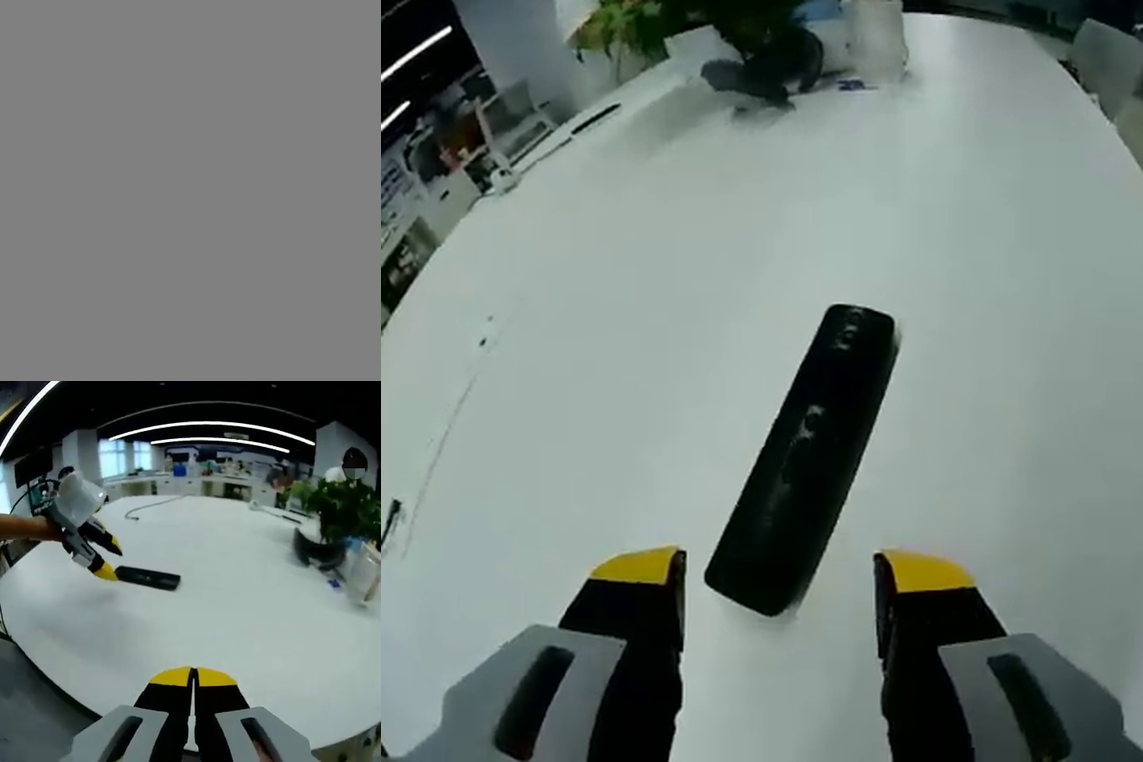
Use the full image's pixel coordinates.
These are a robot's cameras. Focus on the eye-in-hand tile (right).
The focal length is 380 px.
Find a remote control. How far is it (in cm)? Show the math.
Pixel: (802, 458)
Endpoints: (766, 438), (854, 478)
Size in the image = sqrt((854 - 766)^2 + (478 - 438)^2) = 97 px
Physical size ≈ 4.4 cm
Depth = focal length * physical size / size in the image = 380 * 4.4 / 97 = 17.2 cm
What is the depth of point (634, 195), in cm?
34.7
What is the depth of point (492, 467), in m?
0.211
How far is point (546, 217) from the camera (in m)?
0.388
